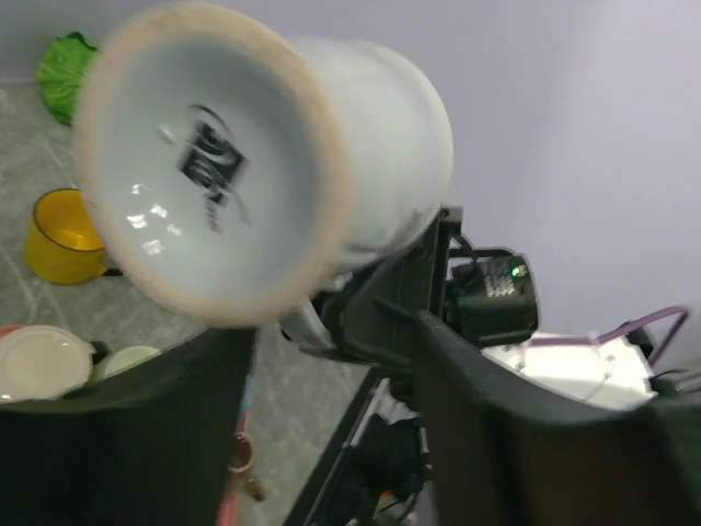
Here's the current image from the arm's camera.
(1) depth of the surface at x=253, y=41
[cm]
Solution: Roughly 9cm.
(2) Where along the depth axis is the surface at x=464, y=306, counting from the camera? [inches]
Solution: Roughly 11in.
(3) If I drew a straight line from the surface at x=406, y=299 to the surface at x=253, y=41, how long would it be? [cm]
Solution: Roughly 14cm.
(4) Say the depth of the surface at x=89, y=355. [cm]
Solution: Roughly 42cm.
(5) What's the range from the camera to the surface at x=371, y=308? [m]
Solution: Roughly 0.17m.
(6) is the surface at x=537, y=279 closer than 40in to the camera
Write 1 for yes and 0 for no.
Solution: 1
